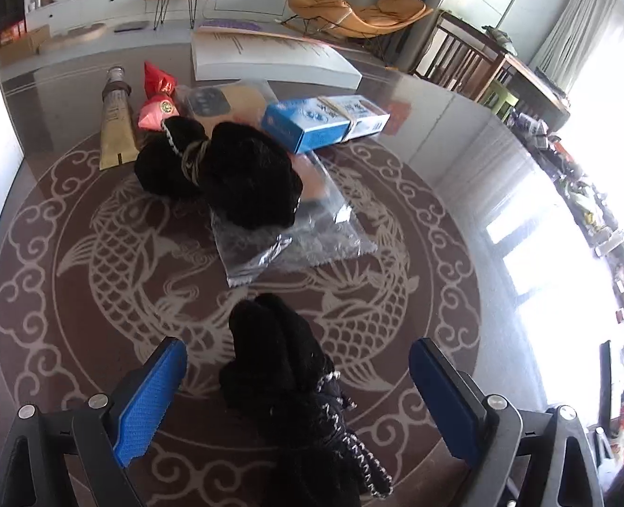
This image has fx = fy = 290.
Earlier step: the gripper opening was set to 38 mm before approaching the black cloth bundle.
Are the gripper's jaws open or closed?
Open
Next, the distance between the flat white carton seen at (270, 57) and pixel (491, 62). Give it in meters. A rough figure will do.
approximately 1.96m
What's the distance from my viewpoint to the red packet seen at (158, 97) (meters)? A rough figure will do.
approximately 0.19m
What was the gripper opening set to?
38 mm
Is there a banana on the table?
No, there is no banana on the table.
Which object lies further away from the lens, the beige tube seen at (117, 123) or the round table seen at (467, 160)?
the round table
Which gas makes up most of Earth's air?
Nitrogen
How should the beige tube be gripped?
Gently, without squeezing out its contents
